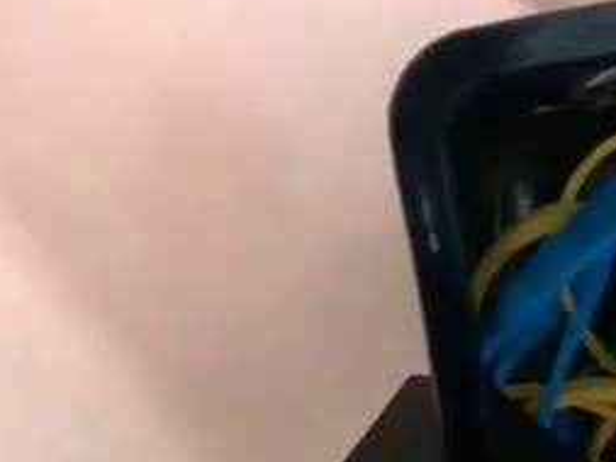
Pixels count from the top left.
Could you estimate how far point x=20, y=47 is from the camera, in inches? about 5.5 inches
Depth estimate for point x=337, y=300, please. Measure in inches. about 5.3 inches
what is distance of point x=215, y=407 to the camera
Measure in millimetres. about 141 millimetres
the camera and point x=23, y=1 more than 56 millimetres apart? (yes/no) yes
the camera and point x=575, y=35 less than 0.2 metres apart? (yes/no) yes
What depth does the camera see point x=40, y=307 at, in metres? about 0.144 metres
